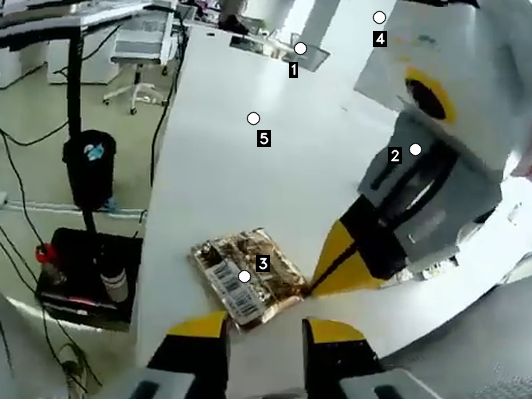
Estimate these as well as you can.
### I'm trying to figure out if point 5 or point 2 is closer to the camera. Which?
point 2

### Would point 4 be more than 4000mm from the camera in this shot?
no

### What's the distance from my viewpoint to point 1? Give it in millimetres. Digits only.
2194

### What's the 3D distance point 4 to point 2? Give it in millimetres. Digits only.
3483

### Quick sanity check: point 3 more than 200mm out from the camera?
no

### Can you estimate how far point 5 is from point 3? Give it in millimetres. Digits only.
263

